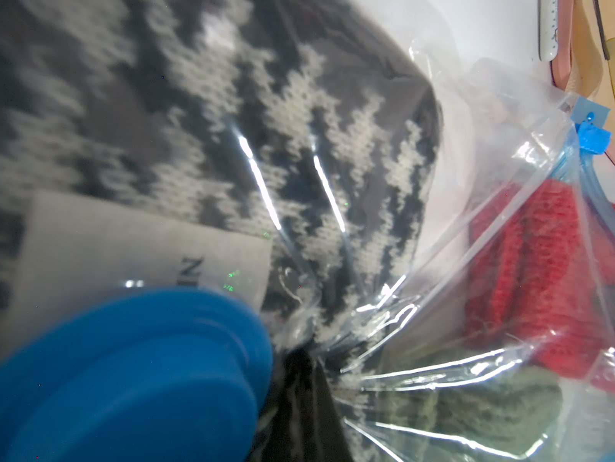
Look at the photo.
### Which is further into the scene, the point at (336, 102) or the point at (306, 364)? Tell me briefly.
The point at (306, 364), I'd say.

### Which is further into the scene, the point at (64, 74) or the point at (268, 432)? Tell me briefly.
The point at (268, 432), I'd say.

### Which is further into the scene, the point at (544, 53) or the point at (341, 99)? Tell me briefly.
The point at (544, 53), I'd say.

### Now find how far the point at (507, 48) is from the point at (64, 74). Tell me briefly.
Just about 28 cm.

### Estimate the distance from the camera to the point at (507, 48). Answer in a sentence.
The point at (507, 48) sits about 20 cm away.

